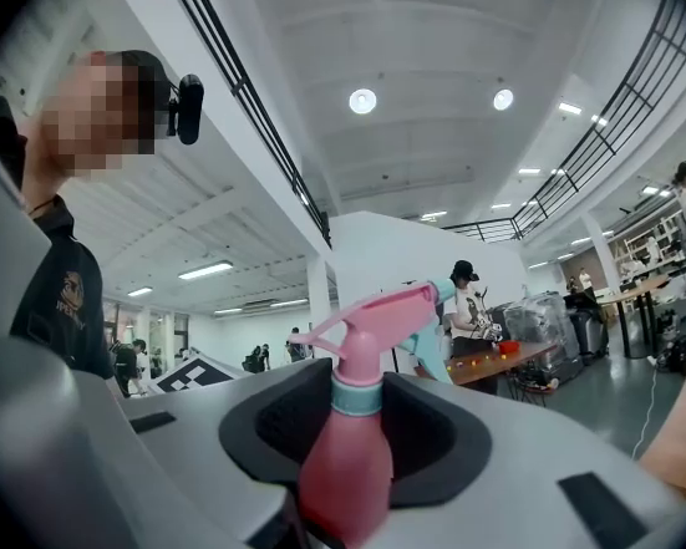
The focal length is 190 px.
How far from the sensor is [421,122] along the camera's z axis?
10.308ft

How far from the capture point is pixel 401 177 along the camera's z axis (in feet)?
14.830

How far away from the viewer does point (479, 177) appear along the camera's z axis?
14.029ft

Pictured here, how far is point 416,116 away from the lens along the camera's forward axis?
3031mm

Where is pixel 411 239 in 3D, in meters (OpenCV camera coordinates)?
(1.192, -0.614, 3.118)

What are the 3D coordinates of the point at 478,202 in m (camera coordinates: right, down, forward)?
(4.535, -2.459, 5.169)

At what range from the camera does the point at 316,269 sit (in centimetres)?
271.9

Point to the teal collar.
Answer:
(354,395)

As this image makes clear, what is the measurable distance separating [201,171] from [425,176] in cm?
497.5

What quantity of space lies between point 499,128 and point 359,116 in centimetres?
339.3

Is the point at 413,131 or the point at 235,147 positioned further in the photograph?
the point at 413,131

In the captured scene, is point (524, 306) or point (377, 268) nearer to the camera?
point (524, 306)

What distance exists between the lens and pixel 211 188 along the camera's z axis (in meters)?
1.590

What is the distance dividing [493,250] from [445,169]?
2819 mm

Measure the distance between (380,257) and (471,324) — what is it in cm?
194.2

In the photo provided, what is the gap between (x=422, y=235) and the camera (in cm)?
309.4

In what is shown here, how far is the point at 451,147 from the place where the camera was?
360.4 cm

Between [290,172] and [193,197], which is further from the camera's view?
[290,172]
